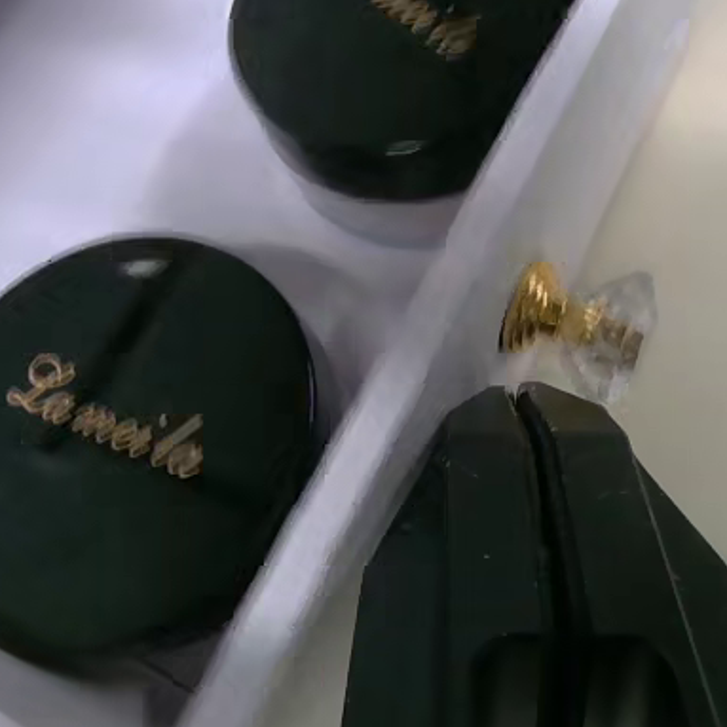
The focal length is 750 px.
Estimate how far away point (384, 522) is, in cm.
7.4
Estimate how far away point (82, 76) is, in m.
0.150
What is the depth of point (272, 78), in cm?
10.5
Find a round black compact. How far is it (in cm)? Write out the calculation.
Pixel: (118, 437)
Opposite edges: (5, 643), (218, 252)
Span in the image = sqrt((218 - 5)^2 + (643 - 252)^2) = 445 px
Real span ≈ 5.2 cm
Depth = focal length * real span / span in the image = 750 * 5.2 / 445 = 8.8 cm
